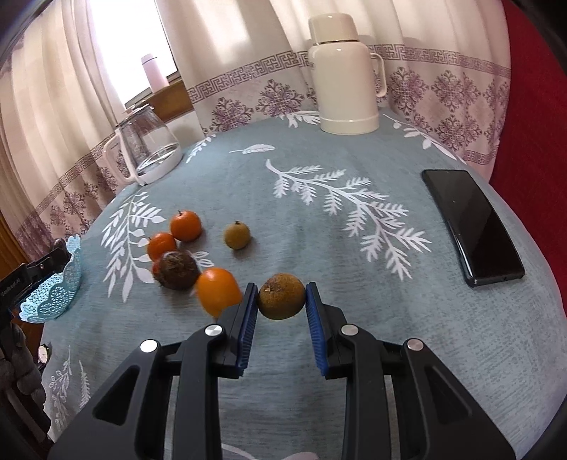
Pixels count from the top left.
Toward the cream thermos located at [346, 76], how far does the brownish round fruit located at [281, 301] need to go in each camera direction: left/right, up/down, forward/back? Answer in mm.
112 millimetres right, 306 millimetres up, 191 millimetres forward

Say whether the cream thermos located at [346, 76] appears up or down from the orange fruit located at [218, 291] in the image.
Up

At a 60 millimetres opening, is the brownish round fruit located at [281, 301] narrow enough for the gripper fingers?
Yep

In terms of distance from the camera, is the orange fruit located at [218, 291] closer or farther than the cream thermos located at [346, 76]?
Closer

